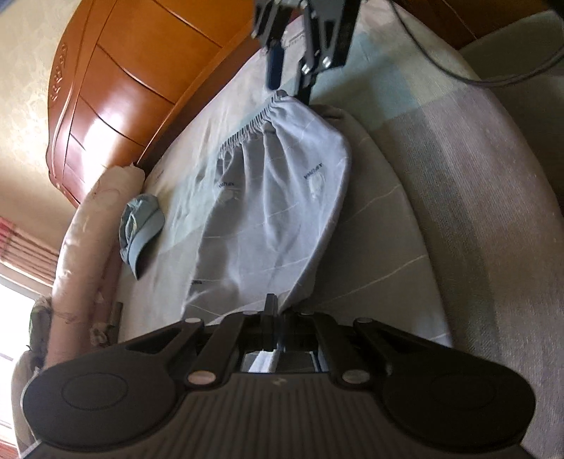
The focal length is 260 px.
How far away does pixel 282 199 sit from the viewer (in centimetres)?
21.3

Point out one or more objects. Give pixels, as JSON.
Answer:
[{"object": "cable", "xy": [483, 82]}]

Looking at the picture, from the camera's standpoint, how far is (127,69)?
0.59m

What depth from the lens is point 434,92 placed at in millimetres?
146

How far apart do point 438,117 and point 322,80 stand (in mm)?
164

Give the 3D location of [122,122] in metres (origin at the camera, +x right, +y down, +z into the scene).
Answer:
(-0.572, -0.424, 0.769)

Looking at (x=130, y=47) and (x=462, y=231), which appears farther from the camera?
(x=130, y=47)

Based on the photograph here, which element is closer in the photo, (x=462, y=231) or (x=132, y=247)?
(x=462, y=231)

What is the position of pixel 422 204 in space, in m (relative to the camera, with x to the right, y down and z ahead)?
(0.081, -0.019, 0.133)

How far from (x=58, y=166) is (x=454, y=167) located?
5.580 feet

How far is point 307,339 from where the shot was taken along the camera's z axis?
0.321ft

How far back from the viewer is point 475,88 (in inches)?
4.72

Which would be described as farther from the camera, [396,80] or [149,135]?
[149,135]

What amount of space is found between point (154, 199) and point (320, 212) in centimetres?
54.2

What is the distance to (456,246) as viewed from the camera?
0.11 metres

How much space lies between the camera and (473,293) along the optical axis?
97mm

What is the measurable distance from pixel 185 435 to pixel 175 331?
0.05m

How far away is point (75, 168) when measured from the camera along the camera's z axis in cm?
103.7
